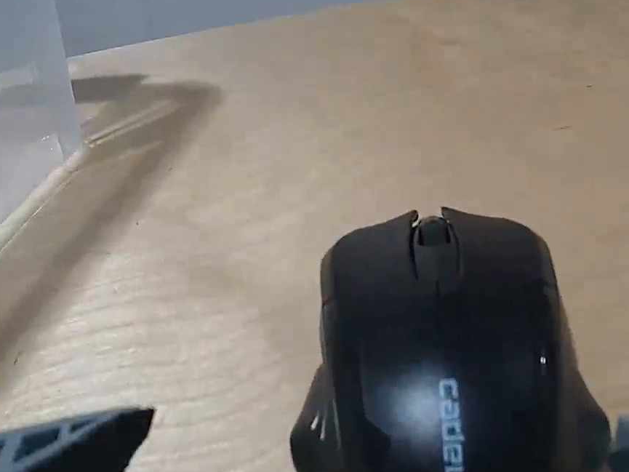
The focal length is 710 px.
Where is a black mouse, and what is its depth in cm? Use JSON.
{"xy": [447, 441], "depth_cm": 14.0}
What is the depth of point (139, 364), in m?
0.210
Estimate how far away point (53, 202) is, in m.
0.303
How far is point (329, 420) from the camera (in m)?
0.157
